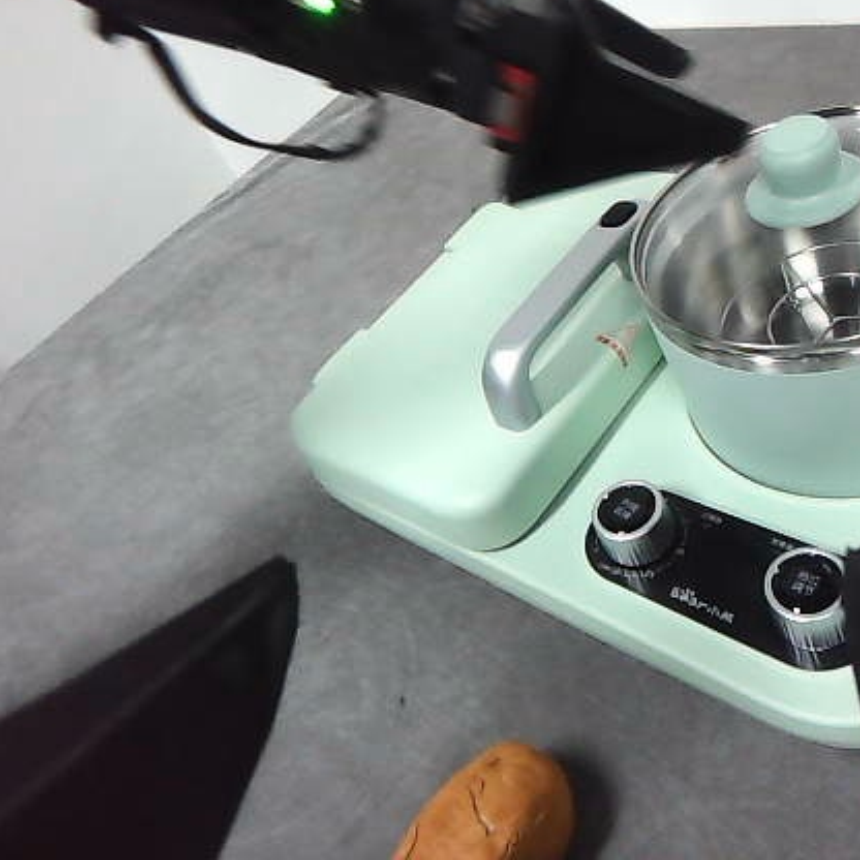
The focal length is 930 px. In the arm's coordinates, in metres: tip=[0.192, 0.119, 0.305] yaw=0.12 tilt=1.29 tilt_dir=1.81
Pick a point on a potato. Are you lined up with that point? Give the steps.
Potato: pixel (493, 809)
Where the gripper would land, going straight down: below the picture
Gap right in the picture ≈ -0.120 m
Gap up in the picture ≈ 0.096 m
Picture right, in the arm's axes = (cos(yaw), sin(yaw)) = (cos(0.12), sin(0.12)) = (0.993, 0.120)
Picture up, in the arm's axes = (-sin(yaw), cos(yaw)) = (-0.120, 0.993)
Move = gap right · picture right + gap up · picture up = -0.120 · (0.993, 0.120) + 0.096 · (-0.120, 0.993) = (-0.131, 0.081) m
Goal = tip + move = (0.192, 0.119) + (-0.131, 0.081) = (0.061, 0.200) m
Length of the move = √((-0.131)² + 0.081²) = 0.154 m
Lined up (within 0.02 m)? 0.154 ≥ 0.02, so no
